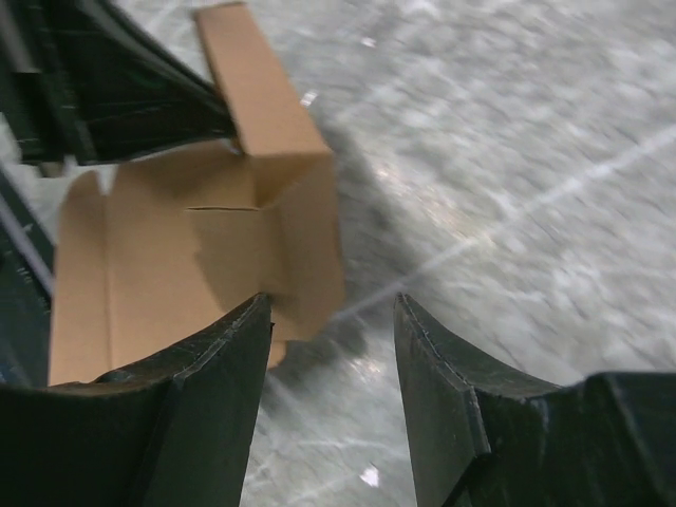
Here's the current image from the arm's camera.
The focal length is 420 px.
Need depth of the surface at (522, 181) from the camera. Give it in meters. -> Roughly 0.204 m.
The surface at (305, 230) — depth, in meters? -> Roughly 0.138 m from the viewpoint.
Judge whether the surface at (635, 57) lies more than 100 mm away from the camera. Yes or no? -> Yes
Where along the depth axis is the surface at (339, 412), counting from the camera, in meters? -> Roughly 0.216 m.
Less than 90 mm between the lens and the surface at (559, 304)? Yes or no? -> No
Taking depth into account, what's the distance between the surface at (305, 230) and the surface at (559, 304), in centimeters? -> The distance is about 12.5 cm.
